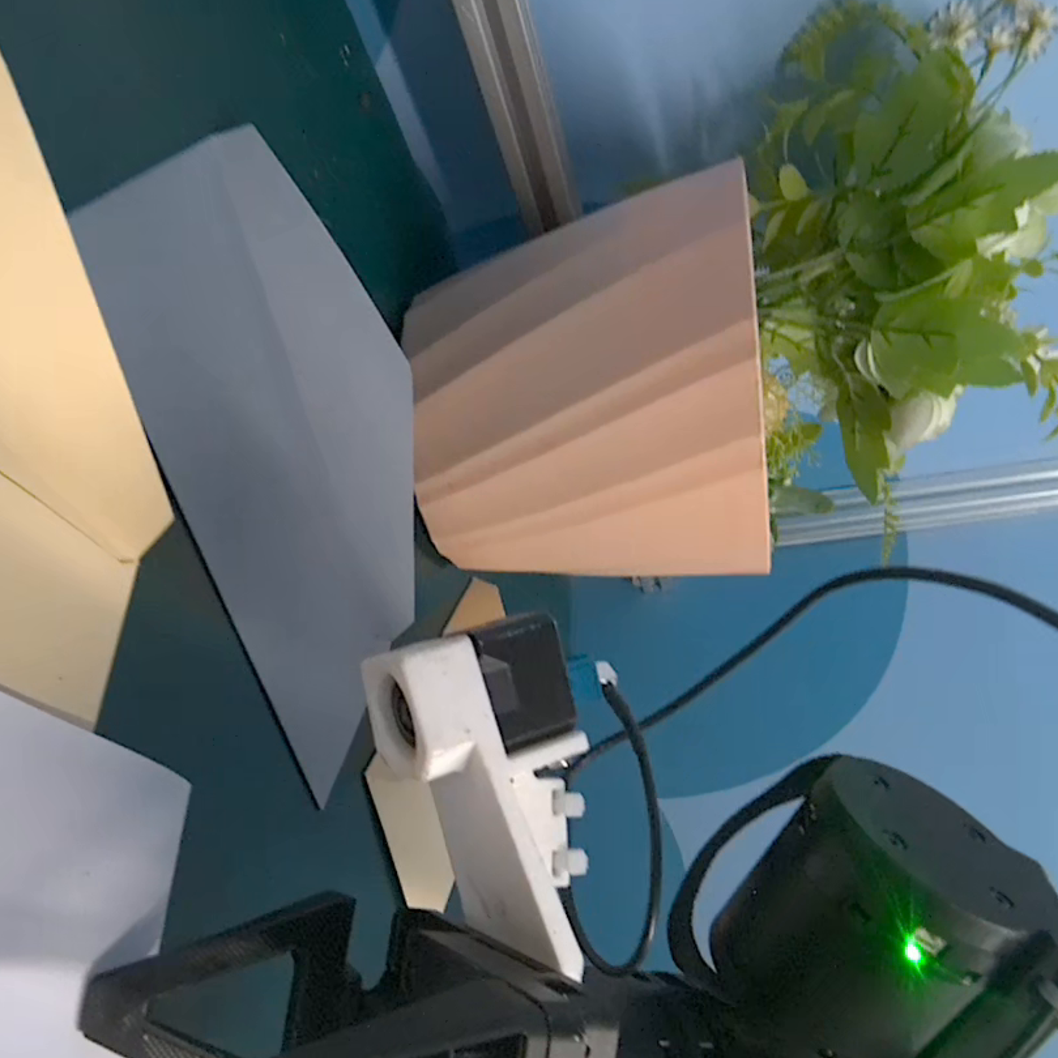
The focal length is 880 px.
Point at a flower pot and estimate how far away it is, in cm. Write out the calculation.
Pixel: (584, 352)
Opposite edges: (572, 225), (599, 575)
Apparent size = √((599 - 572)² + (575 - 225)²) = 351 px
Physical size ≈ 17.1 cm
Depth = focal length × physical size / apparent size = 880 × 17.1 / 351 = 42.9 cm
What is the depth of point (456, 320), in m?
0.426
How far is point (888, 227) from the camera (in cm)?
42.1
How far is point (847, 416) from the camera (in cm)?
46.9
